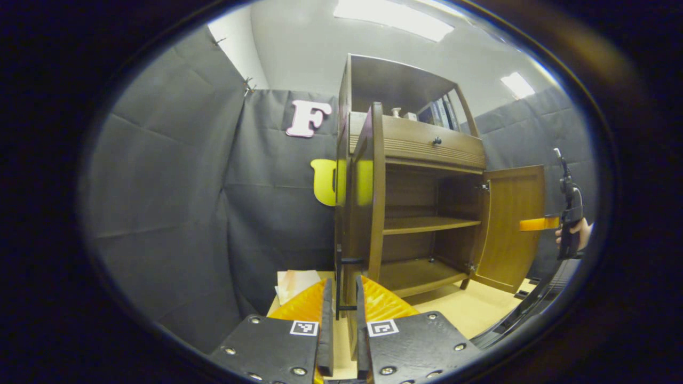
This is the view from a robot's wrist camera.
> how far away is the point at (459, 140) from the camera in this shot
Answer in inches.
about 20.4 in
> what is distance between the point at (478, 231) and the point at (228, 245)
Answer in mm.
about 1268 mm
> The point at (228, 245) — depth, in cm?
about 77.7 cm
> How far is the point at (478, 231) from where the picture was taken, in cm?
about 54.5 cm
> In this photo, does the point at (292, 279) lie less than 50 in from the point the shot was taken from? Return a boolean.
true
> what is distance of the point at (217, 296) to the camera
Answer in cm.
about 52.6 cm
